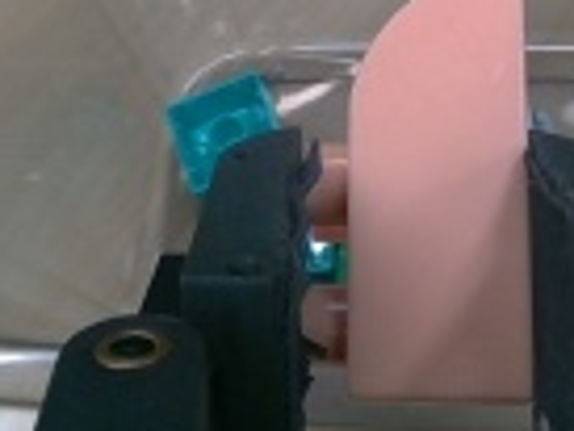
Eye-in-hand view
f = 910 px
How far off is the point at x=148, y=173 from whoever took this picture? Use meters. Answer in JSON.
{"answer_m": 0.301}
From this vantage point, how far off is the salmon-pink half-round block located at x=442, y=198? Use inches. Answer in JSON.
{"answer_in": 4.2}
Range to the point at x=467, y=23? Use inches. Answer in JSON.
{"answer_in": 4.4}
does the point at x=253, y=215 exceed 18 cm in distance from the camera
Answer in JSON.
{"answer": false}
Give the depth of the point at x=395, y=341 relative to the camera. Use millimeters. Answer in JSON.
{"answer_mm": 101}
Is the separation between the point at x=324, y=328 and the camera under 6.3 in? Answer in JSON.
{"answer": true}
